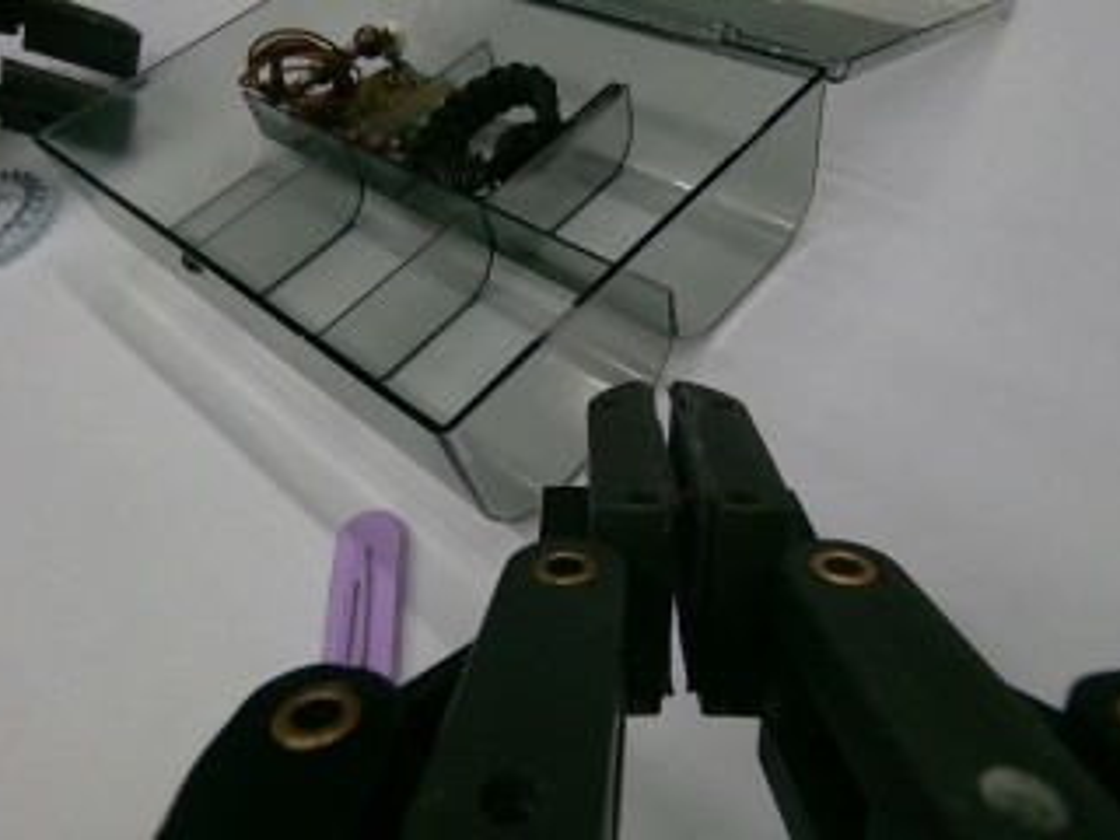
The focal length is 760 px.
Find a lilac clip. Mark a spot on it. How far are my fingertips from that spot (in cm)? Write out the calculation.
Where the fingertips would meet: at (657, 463), depth: about 11.2 cm
Lilac clip: at (365, 614), depth: about 15.5 cm
Forward = object depth - fingertip depth = 15.5 - 11.2 = 4.3 cm
Right of the fingertips: about -5.6 cm
Down from the fingertips: about 3.3 cm
Distance = sqrt(forward^2 + right^2 + down^2) = sqrt(4.3^2 + (-5.6)^2 + 3.3^2) = 7.8 cm
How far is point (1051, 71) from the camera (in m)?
0.229
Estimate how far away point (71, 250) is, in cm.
25.8
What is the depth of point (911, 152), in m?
0.218
